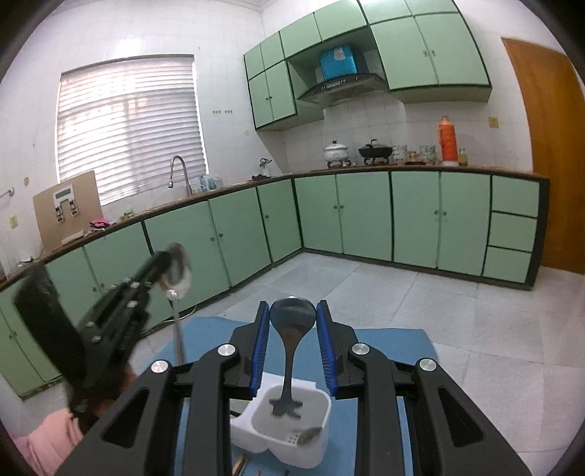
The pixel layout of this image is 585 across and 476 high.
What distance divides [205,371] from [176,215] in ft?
4.874

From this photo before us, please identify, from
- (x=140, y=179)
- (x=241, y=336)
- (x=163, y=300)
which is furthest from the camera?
(x=140, y=179)

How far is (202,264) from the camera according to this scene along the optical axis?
1.510m

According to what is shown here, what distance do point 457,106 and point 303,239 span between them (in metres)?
1.984

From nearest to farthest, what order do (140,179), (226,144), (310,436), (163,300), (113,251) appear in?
(310,436), (113,251), (163,300), (140,179), (226,144)

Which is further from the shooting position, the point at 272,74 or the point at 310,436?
the point at 272,74

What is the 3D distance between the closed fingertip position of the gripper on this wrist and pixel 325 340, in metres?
0.040

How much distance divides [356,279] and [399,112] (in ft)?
5.068

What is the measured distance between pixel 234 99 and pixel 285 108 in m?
0.644

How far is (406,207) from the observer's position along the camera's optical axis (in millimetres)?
1425

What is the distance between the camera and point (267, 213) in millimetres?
1907

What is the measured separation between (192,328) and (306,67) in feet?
8.443

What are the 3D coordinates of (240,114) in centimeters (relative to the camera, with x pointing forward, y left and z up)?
(211.5, 57.8, 149.0)

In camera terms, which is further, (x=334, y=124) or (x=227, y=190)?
(x=334, y=124)

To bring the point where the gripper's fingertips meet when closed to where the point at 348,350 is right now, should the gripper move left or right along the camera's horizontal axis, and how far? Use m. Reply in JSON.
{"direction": "right", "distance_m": 0.020}

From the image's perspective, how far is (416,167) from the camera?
1.257m

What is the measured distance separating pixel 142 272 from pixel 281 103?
2.288 meters

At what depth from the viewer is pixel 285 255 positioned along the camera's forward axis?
6.996ft

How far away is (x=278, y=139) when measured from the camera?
255.3cm

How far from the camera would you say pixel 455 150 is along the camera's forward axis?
1.086 metres

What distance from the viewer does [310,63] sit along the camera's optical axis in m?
1.755

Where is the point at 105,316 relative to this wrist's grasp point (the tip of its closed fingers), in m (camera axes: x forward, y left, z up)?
(0.022, 0.177, -0.026)

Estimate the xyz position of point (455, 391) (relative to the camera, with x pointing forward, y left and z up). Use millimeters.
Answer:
(46, -52, -45)

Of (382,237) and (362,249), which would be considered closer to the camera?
(382,237)

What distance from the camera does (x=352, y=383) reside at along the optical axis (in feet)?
0.208

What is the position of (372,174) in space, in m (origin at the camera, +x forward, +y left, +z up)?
(1.513, -0.588, 0.553)

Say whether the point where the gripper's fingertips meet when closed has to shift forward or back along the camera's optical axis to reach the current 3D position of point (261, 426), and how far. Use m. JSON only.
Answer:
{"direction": "forward", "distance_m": 0.042}
